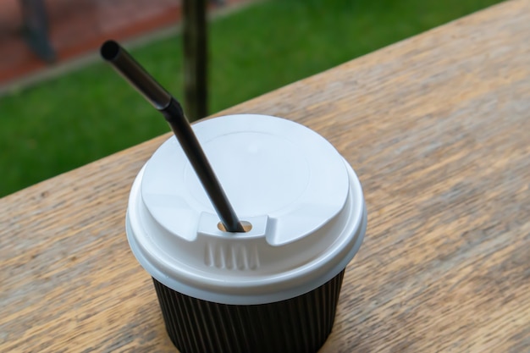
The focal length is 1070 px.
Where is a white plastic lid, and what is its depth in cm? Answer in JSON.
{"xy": [263, 197], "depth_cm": 41.2}
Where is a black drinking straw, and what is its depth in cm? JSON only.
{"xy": [175, 125], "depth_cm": 37.1}
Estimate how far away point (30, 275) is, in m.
0.496
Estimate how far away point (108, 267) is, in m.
0.498
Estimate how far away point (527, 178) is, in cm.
53.8
